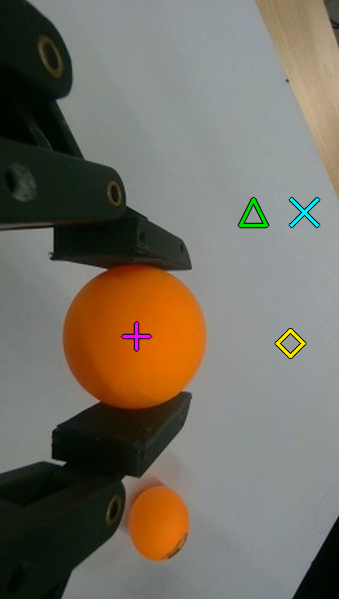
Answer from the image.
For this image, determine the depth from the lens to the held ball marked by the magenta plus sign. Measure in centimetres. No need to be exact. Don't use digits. Eight centimetres
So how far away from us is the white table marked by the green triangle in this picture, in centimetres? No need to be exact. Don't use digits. Twenty-three centimetres
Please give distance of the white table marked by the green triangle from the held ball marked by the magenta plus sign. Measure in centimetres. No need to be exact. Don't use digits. Nineteen centimetres
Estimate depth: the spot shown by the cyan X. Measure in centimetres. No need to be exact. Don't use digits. Twenty-six centimetres
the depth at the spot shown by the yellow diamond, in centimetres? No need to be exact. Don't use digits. Twenty-seven centimetres
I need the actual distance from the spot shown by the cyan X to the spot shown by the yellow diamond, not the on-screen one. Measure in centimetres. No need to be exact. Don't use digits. Eleven centimetres
